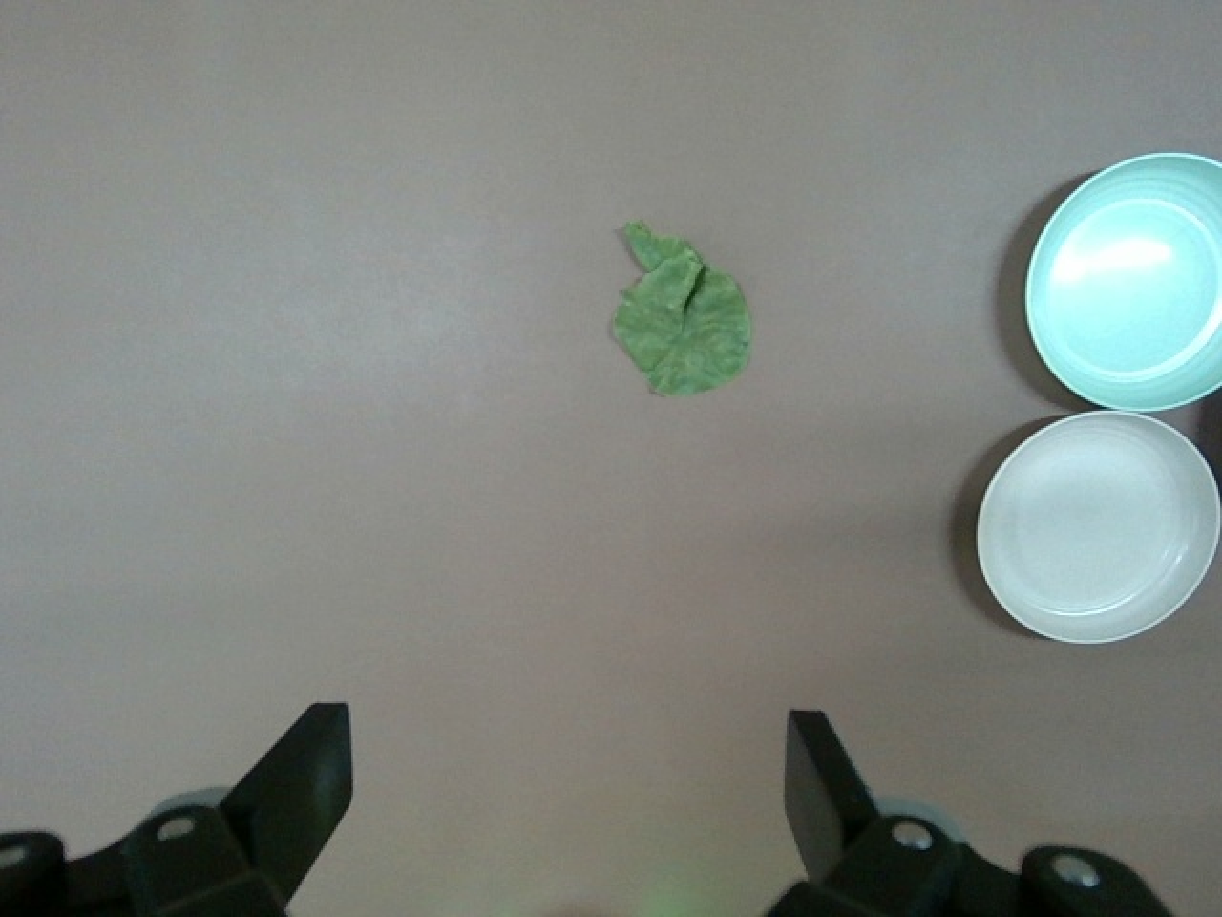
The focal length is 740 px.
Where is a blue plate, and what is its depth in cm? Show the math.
Location: (1127, 262)
Edge pixels: (1124, 163), (1124, 407)
Span in pixels = 407 - 163 = 244 px
Real span: about 19.0 cm
Distance from the camera = focal length * real span / span in pixels = 740 * 19.0 / 244 = 57.6 cm
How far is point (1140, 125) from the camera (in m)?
0.58
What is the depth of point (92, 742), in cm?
68.4
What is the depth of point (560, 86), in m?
0.59
